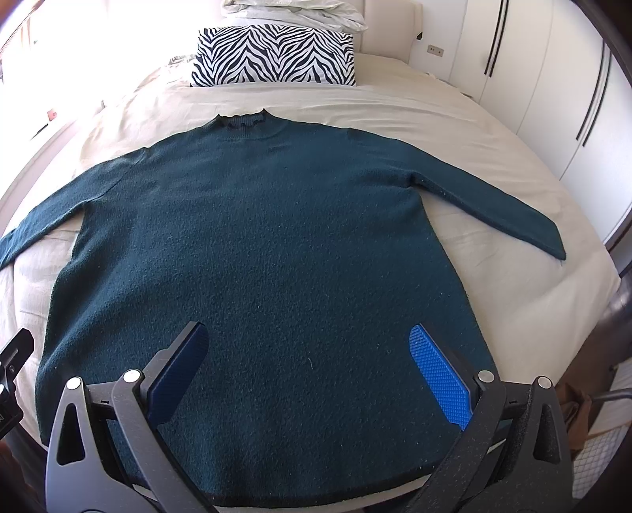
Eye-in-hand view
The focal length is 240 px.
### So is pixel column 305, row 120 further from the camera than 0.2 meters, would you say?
yes

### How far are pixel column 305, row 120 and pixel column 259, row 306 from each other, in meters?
Around 0.435 meters, point to point.

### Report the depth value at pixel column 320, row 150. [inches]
Its depth is about 15.7 inches.

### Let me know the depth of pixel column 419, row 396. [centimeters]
Close to 17.3 centimeters.

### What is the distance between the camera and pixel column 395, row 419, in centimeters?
Its depth is about 16.1 centimeters.

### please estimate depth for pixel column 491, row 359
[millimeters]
It's 185 millimeters away.

